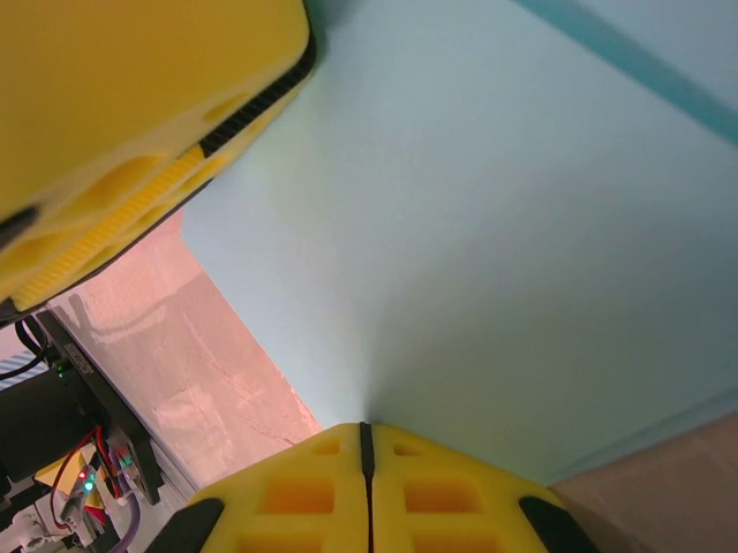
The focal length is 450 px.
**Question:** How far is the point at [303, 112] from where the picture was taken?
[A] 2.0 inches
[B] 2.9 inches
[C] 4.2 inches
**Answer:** B

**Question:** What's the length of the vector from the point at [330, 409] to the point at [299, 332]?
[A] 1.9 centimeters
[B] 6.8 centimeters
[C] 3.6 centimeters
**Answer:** A

